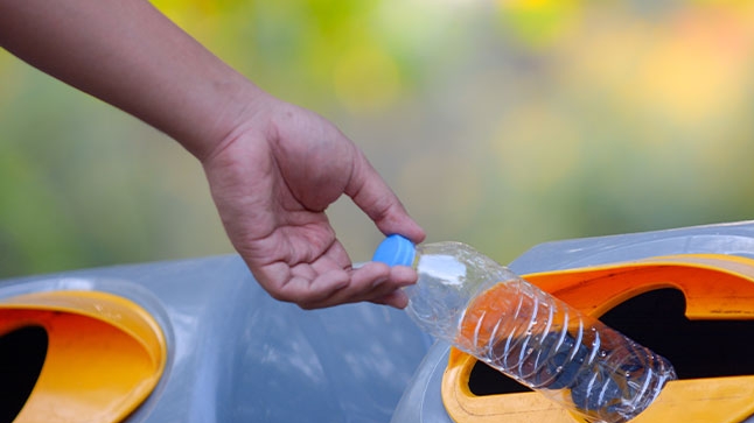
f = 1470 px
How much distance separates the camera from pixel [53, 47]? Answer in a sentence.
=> It's roughly 31.3 inches from the lens.
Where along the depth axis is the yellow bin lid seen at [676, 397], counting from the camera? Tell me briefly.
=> 34.7 inches or so.
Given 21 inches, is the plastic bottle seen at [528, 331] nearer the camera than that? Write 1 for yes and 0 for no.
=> 0
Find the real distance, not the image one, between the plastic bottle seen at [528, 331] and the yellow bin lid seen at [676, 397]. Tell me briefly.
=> About 6.3 inches.
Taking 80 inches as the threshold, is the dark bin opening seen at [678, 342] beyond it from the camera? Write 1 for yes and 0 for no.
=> 0
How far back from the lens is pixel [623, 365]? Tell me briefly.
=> Around 38.2 inches.
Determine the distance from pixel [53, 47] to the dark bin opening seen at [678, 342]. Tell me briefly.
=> About 17.8 inches, straight-line.
